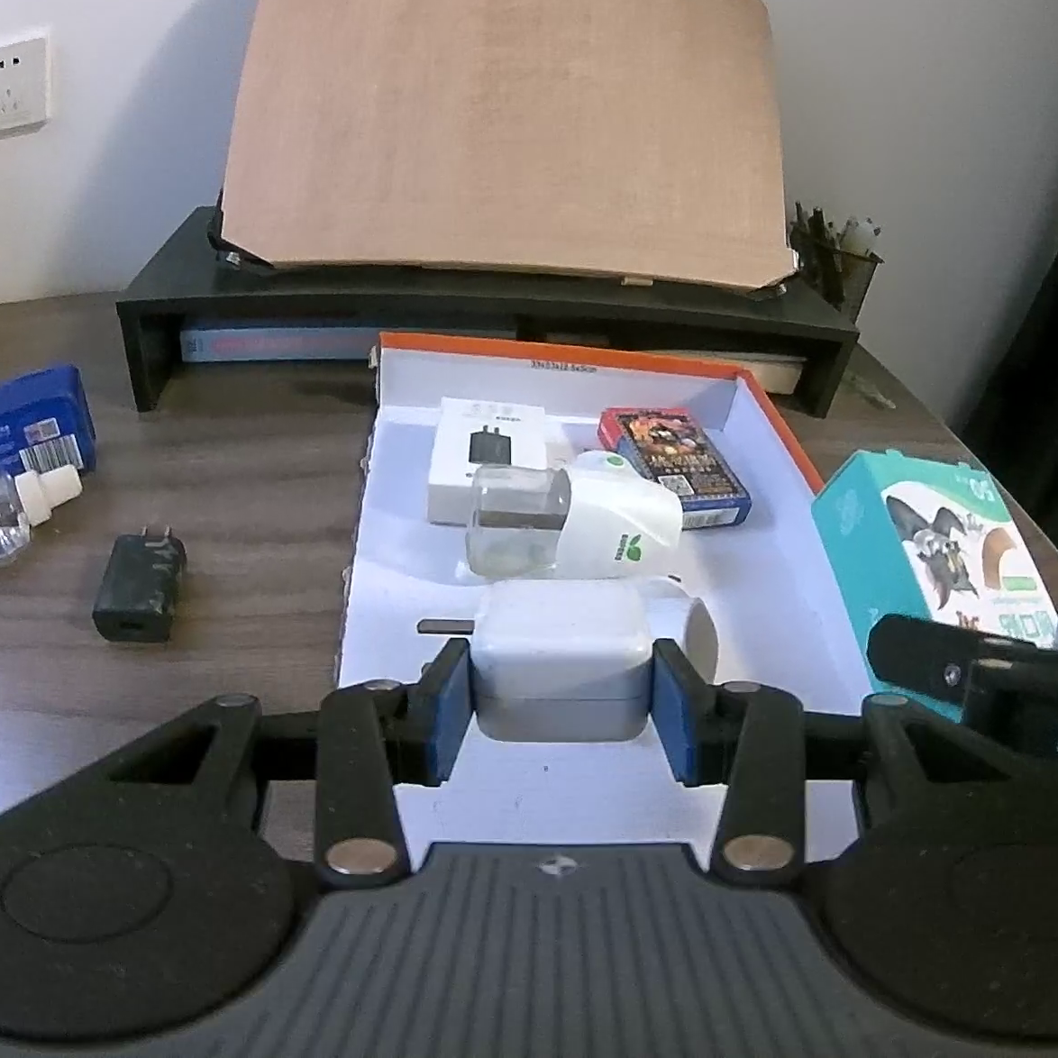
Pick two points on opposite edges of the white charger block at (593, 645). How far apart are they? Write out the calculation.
True size ≈ 3.7 cm
Opposite edges: (593, 580), (595, 741)
Size in the image = √((595 - 593)² + (741 - 580)²) = 161 px
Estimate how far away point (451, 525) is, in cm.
32.6
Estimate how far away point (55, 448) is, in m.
0.281
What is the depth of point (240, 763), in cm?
7.6
